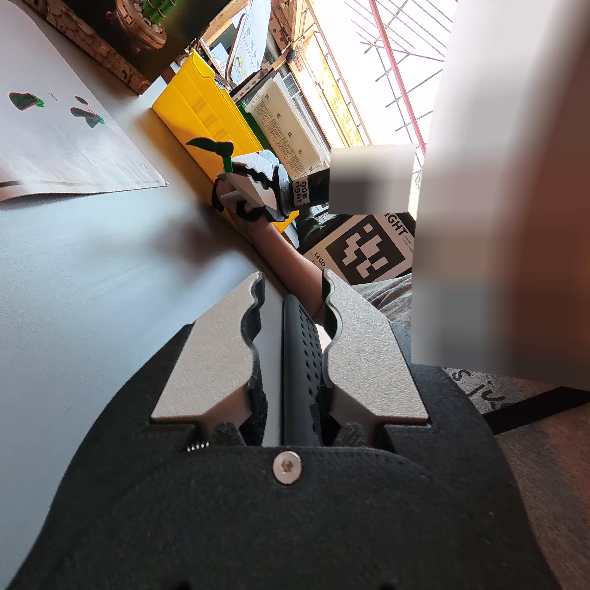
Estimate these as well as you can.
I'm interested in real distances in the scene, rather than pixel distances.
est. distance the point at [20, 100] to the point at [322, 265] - 0.596 meters
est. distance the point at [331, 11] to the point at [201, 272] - 7.087 meters
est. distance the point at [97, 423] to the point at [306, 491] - 0.054 meters
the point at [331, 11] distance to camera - 4.752 meters
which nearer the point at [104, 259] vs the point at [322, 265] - the point at [104, 259]
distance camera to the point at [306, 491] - 0.047 meters
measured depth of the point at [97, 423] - 0.062 meters
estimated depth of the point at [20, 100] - 0.165 meters
